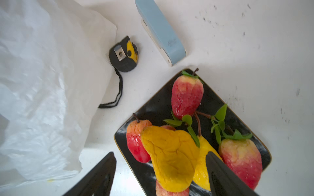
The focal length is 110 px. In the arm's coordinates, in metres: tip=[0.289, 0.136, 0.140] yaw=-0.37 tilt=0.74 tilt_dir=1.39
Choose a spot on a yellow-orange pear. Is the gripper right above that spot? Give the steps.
Yellow-orange pear: pixel (169, 156)
Going straight down, the gripper lands at: (165, 148)
Offset right in the image: about 0.006 m
Offset up in the image: about -0.008 m
Image right, in the arm's axes = (cos(yaw), sin(yaw)) = (cos(-0.37), sin(-0.37)) = (0.932, -0.362)
Image up, in the arm's axes = (-sin(yaw), cos(yaw)) = (0.362, 0.932)
Move = offset right * image right + offset up * image up = 0.006 * (0.932, -0.362) + (-0.008) * (0.362, 0.932) = (0.003, -0.010) m
Target = tip + move = (0.289, 0.136) + (0.003, -0.010) = (0.292, 0.126) m
Distance to move = sqrt(0.003^2 + (-0.010)^2) = 0.010 m
Lined up (within 0.02 m)? 0.010 < 0.02, so yes
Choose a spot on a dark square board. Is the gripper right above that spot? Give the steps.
Dark square board: pixel (152, 105)
Going straight down, the gripper lands at: (165, 148)
Offset right in the image: about -0.030 m
Offset up in the image: about 0.063 m
Image right, in the arm's axes = (cos(yaw), sin(yaw)) = (cos(-0.37), sin(-0.37)) = (0.932, -0.362)
Image up, in the arm's axes = (-sin(yaw), cos(yaw)) = (0.362, 0.932)
Move = offset right * image right + offset up * image up = -0.030 * (0.932, -0.362) + 0.063 * (0.362, 0.932) = (-0.005, 0.070) m
Target = tip + move = (0.289, 0.136) + (-0.005, 0.070) = (0.284, 0.206) m
Distance to move = sqrt((-0.005)^2 + 0.070^2) = 0.070 m
Lined up (within 0.02 m)? 0.070 >= 0.02, so no
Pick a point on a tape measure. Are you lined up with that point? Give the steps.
Tape measure: pixel (124, 54)
Going straight down, the gripper lands at: (165, 148)
Offset right in the image: about -0.093 m
Offset up in the image: about 0.168 m
Image right, in the arm's axes = (cos(yaw), sin(yaw)) = (cos(-0.37), sin(-0.37)) = (0.932, -0.362)
Image up, in the arm's axes = (-sin(yaw), cos(yaw)) = (0.362, 0.932)
Move = offset right * image right + offset up * image up = -0.093 * (0.932, -0.362) + 0.168 * (0.362, 0.932) = (-0.026, 0.190) m
Target = tip + move = (0.289, 0.136) + (-0.026, 0.190) = (0.263, 0.326) m
Distance to move = sqrt((-0.026)^2 + 0.190^2) = 0.192 m
Lined up (within 0.02 m)? 0.192 >= 0.02, so no
